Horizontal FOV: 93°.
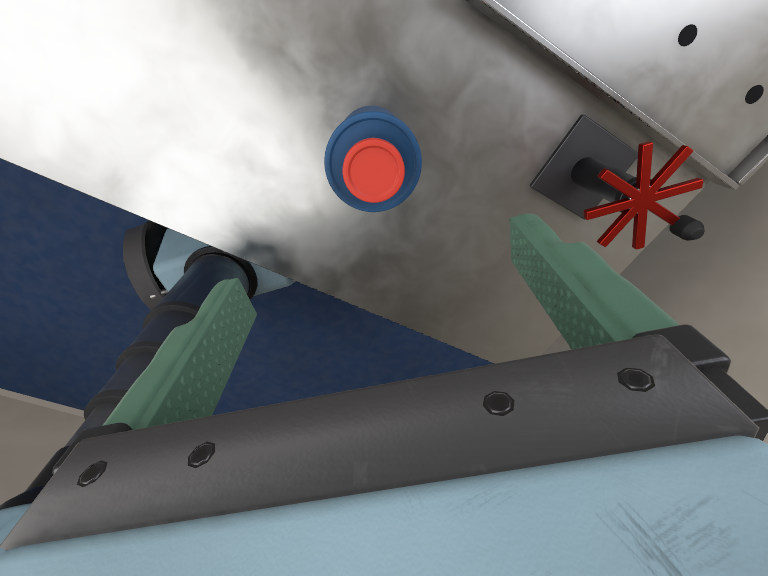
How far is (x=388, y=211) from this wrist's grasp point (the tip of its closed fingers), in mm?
366

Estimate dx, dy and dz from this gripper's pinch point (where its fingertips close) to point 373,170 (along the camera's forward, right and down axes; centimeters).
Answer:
(18.1, -0.6, -9.8)

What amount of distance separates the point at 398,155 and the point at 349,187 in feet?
0.17

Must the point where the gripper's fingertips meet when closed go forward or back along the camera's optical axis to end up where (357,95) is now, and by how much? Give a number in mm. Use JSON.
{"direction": "forward", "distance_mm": 277}

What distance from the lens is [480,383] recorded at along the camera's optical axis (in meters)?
0.06

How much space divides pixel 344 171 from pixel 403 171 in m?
0.05

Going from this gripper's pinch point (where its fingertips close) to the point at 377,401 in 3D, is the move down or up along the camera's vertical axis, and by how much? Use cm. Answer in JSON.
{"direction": "down", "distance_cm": 2.8}

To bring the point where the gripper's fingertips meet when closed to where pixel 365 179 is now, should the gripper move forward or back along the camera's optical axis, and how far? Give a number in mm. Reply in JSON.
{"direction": "forward", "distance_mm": 184}

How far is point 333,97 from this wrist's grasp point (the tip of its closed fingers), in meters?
0.35

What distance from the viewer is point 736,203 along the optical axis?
3.578ft

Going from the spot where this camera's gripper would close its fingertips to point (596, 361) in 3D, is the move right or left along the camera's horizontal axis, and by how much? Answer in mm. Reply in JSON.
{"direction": "right", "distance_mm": 39}

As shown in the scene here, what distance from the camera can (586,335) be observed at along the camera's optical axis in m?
0.09

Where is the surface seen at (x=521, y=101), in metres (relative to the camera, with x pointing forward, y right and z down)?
(0.440, 0.164, -0.223)

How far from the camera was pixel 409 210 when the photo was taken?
50.5 cm

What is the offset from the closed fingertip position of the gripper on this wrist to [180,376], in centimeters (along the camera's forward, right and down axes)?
(-4.6, -5.5, 3.3)

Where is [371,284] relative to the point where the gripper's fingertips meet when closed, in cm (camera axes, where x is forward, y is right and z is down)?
(41.2, -1.5, 0.2)

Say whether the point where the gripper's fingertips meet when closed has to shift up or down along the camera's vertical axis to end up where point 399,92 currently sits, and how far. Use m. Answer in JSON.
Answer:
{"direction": "up", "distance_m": 0.221}

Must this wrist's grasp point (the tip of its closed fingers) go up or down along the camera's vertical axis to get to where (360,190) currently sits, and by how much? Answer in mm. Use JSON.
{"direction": "up", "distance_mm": 83}

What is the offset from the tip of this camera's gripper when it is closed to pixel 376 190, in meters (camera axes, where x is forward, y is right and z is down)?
(0.190, -0.003, -0.083)

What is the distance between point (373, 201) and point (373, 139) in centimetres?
5.5
